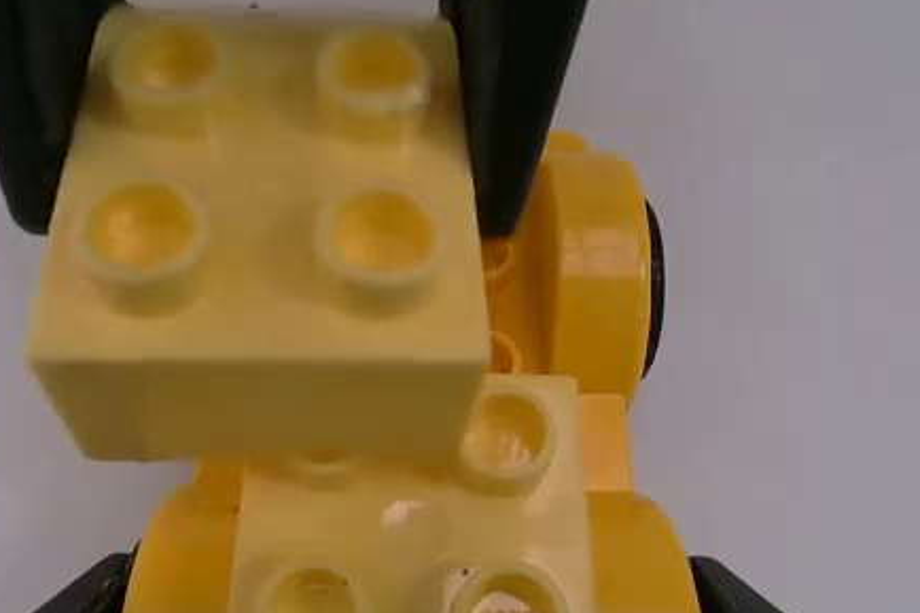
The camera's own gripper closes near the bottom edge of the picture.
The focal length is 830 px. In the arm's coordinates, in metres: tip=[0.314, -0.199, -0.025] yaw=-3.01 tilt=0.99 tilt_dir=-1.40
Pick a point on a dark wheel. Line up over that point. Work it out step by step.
Dark wheel: pixel (656, 295)
Where the gripper would land: (401, 605)
Gap right in the image ≈ 0.033 m
Gap up in the image ≈ 0.034 m
Image right, in the arm's axes = (cos(yaw), sin(yaw)) = (cos(-3.01), sin(-3.01)) = (-0.991, -0.131)
Image up, in the arm's axes = (-sin(yaw), cos(yaw)) = (0.131, -0.991)
Move = gap right × image right + gap up × image up = 0.033 × (-0.991, -0.131) + 0.034 × (0.131, -0.991) = (-0.028, -0.038) m
Target = tip + move = (0.314, -0.199) + (-0.028, -0.038) = (0.286, -0.237) m
Length of the move = √((-0.028)² + (-0.038)²) = 0.047 m
Lined up before the move (within 0.02 m)? 0.047 ≥ 0.02, so no
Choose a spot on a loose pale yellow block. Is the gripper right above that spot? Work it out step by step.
Loose pale yellow block: pixel (266, 340)
Where the gripper would land: (401, 605)
Gap right in the image ≈ -0.006 m
Gap up in the image ≈ 0.009 m
Image right, in the arm's axes = (cos(yaw), sin(yaw)) = (cos(-3.01), sin(-3.01)) = (-0.991, -0.131)
Image up, in the arm's axes = (-sin(yaw), cos(yaw)) = (0.131, -0.991)
Move = gap right × image right + gap up × image up = -0.006 × (-0.991, -0.131) + 0.009 × (0.131, -0.991) = (0.007, -0.008) m
Target = tip + move = (0.314, -0.199) + (0.007, -0.008) = (0.321, -0.207) m
Length of the move = √(0.007² + (-0.008)²) = 0.011 m
Lined up (within 0.02 m)? 0.011 < 0.02, so yes
